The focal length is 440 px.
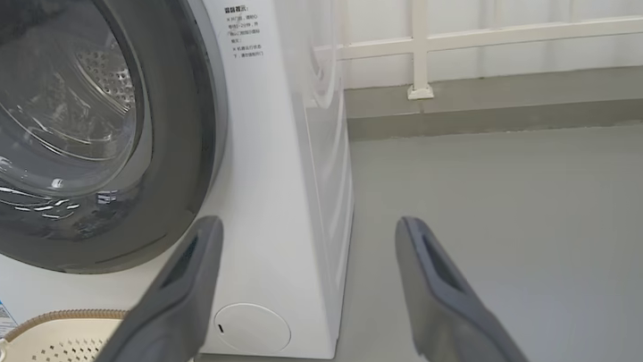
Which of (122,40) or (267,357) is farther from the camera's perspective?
(267,357)

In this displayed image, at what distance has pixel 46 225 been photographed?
49.3cm

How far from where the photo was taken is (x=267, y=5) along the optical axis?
35.2cm

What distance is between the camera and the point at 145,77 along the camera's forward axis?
37.9 cm

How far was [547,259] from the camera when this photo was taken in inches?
28.95

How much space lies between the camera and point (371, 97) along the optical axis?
1196mm

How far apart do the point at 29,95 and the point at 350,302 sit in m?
0.53

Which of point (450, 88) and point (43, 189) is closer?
point (43, 189)

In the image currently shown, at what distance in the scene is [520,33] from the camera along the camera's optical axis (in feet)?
3.49

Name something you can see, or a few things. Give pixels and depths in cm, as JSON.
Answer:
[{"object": "white railing", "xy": [572, 26], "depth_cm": 104.5}]

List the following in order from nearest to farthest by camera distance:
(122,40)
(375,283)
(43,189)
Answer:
(122,40) < (43,189) < (375,283)

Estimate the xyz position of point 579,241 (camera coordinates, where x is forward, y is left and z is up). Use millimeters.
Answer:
(760, -429, -100)

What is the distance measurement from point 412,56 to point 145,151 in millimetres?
844

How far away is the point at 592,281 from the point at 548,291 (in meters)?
0.07

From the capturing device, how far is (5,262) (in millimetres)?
574

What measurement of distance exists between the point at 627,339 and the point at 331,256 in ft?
1.30

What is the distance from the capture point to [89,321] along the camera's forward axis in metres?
0.58

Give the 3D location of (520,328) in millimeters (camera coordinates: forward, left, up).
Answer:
(624, -270, -200)
